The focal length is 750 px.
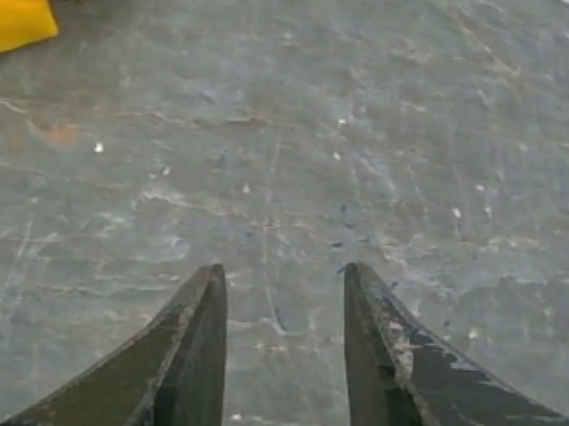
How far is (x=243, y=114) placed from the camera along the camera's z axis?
0.39 meters

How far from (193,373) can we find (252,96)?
31.2 cm

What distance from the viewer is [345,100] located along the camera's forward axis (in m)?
0.42

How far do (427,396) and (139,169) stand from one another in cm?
28.3

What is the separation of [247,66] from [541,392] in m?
0.23

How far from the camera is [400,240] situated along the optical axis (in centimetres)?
38.4

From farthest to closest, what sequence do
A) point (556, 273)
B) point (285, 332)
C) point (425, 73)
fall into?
point (425, 73), point (556, 273), point (285, 332)

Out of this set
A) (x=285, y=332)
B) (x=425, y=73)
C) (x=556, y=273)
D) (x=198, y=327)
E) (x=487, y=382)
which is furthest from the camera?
(x=425, y=73)

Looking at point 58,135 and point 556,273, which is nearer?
point 58,135

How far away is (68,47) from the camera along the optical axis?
373 mm

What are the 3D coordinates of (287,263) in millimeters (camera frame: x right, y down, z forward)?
(1, 24, 354)

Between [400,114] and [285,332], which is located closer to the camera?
[285,332]

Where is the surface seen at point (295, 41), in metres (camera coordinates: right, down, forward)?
(0.006, -0.099, 0.428)

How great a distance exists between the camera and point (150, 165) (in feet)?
1.17

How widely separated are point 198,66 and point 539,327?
0.732 ft

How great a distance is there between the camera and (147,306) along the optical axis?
32.1cm

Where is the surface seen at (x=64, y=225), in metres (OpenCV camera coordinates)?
(-0.095, 0.005, 0.326)

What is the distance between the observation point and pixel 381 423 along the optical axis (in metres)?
0.08

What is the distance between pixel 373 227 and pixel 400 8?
168 mm

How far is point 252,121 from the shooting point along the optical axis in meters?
0.39

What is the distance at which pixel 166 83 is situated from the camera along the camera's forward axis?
38.3cm

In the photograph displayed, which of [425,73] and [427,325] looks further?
[425,73]

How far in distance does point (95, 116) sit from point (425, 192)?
17.7cm
